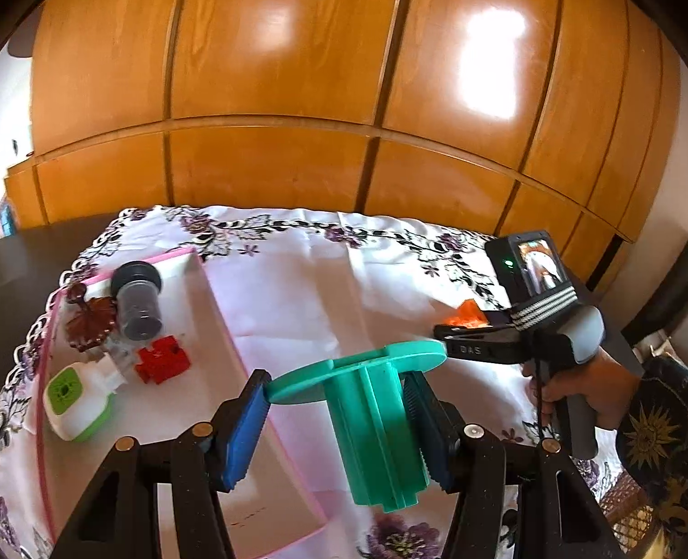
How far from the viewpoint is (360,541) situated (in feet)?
0.374

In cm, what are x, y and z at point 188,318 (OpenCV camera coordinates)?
(-14.6, 3.5, 23.2)

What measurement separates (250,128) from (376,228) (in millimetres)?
282

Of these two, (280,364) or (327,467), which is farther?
(280,364)

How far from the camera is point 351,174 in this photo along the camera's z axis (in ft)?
1.651

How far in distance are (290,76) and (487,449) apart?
50.8cm

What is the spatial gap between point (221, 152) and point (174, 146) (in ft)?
0.303

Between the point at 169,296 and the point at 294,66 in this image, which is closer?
the point at 169,296

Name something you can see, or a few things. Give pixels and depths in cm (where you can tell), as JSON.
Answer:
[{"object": "white-green gadget", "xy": [79, 402]}, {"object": "grey cylinder", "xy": [138, 303], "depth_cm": 18.8}, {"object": "green spool", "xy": [370, 411], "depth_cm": 9.0}, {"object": "red block", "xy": [163, 359], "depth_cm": 17.8}]

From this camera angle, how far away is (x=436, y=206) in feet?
1.893

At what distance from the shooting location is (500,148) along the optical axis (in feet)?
1.652

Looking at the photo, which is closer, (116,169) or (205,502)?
(205,502)

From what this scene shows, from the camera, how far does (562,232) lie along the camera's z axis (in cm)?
69.3

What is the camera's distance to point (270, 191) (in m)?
0.491

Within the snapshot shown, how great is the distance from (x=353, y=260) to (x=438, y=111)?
352mm

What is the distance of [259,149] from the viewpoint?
0.438 m

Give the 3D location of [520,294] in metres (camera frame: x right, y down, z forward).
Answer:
(0.133, 0.009, 0.180)

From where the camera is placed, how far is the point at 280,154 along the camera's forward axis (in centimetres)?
45.2
